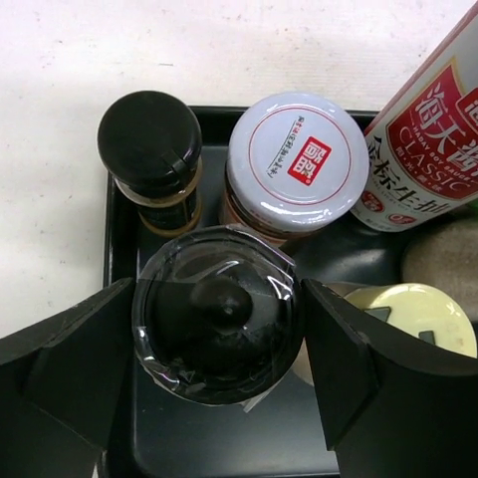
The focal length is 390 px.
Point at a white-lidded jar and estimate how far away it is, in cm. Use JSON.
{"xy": [298, 164], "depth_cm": 16.4}
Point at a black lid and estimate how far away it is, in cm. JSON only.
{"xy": [149, 133], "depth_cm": 15.1}
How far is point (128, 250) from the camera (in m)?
0.240
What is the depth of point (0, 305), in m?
0.235
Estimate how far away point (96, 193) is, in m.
0.252
